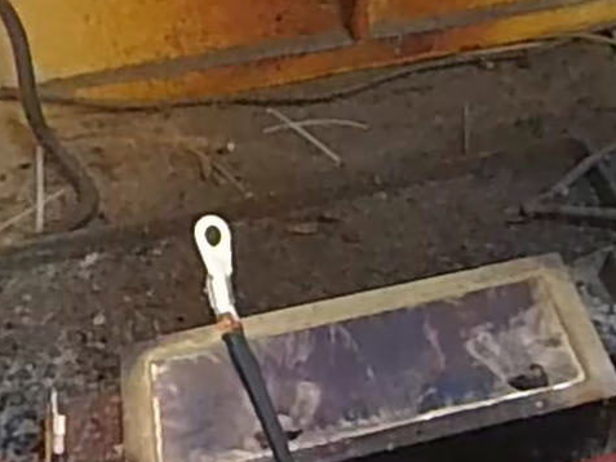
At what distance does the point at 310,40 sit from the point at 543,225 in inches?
14.92

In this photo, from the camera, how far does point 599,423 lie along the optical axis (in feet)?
2.245

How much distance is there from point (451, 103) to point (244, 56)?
247 mm

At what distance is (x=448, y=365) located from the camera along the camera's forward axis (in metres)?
0.692

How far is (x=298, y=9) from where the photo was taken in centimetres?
109.6

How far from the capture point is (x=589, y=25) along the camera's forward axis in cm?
113.8

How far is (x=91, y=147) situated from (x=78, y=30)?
5.01 inches

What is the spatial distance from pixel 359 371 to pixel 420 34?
55.6cm

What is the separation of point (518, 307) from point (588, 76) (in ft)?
1.503

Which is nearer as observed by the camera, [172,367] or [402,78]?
[172,367]

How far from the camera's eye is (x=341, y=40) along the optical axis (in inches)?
44.11

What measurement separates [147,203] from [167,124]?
0.128 m

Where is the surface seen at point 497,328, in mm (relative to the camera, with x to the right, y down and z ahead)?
(143, 73, 714)

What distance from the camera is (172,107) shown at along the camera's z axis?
1.117 metres

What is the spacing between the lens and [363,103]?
109.5 cm

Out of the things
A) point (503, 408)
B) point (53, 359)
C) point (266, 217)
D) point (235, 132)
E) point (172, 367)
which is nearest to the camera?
point (503, 408)

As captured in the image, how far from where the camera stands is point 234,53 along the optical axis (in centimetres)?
113.5

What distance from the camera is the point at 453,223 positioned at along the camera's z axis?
913 mm

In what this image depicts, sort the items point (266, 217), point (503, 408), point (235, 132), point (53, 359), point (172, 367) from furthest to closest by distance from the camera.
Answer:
point (235, 132) > point (266, 217) > point (53, 359) > point (172, 367) > point (503, 408)

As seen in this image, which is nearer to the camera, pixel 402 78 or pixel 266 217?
pixel 266 217

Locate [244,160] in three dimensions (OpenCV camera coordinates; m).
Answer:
(-0.065, -0.074, 1.033)

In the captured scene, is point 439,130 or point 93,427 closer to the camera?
point 93,427

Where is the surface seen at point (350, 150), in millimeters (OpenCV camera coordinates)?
(46, -86, 1035)
